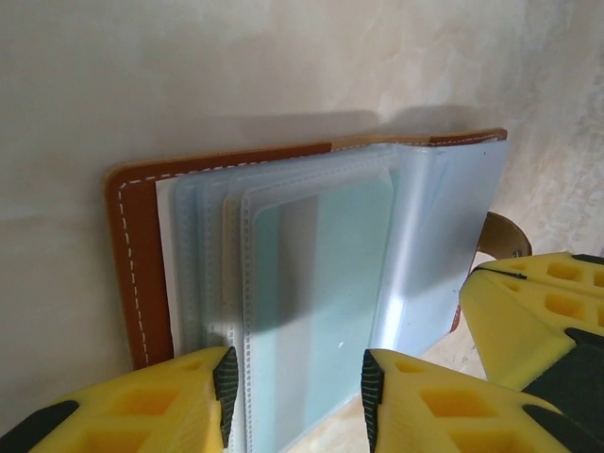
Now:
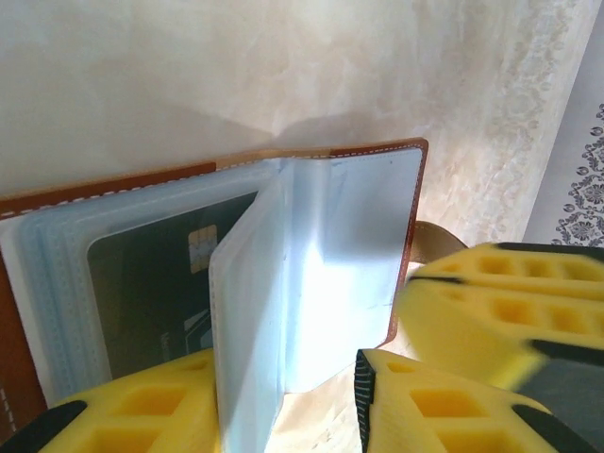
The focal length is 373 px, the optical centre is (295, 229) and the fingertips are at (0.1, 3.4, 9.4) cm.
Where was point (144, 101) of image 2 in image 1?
[273, 79]
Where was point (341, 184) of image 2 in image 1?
[442, 173]
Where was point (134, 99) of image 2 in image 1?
[265, 77]
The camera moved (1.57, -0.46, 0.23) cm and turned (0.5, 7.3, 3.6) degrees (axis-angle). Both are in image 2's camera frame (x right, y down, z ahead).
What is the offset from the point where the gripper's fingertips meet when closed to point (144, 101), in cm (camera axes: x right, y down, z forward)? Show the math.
Match in image 1: (273, 79)
Lens distortion: small
Corrected for the turn = (273, 79) rotated by (-0.5, -7.3, -3.6) degrees = (215, 83)
Parallax in x = 215 - 144 = 71 px
Pixels from centre = 215 - 295 = -80 px
Depth = (focal length · move right - pixels from centre · move ahead) / parallax = (373 · 1.57 - (-80) · 0.23) / 71 = (585.61 - (-18.4)) / 71 = 604.01 / 71 = 8.5 cm
Right of the camera = (x - centre x) · depth / focal length = (144 - 295) · 8.5 / 373 = -3.4 cm
Down from the camera = (y - centre y) · depth / focal length = (101 - 229) · 8.5 / 373 = -2.9 cm
From the fingertips = (right, down, depth) - fingertips = (-3.4, -2.9, 8.5) - (0.1, 3.4, 9.4) = (-3.5, -6.3, -0.9) cm
Would closing now pinch that exact spot? no
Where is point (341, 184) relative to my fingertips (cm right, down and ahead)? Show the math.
Match in image 1: (442, 173)
Lens distortion: small
Corrected for the turn = (442, 173) rotated by (-0.5, -7.3, -3.6) degrees = (386, 171)
Parallax in x = 386 - 341 = 45 px
Pixels from centre = 386 - 295 = 91 px
Depth = (focal length · move right - pixels from centre · move ahead) / parallax = (373 · 1.57 - 91 · 0.23) / 45 = (585.61 - 20.93) / 45 = 564.68 / 45 = 12.5 cm
Right of the camera = (x - centre x) · depth / focal length = (341 - 295) · 12.5 / 373 = 1.5 cm
Down from the camera = (y - centre y) · depth / focal length = (184 - 229) · 12.5 / 373 = -1.5 cm
From the fingertips = (right, down, depth) - fingertips = (1.5, -1.5, 12.5) - (0.1, 3.4, 9.4) = (1.4, -4.9, 3.1) cm
Would closing now pinch that exact spot? no
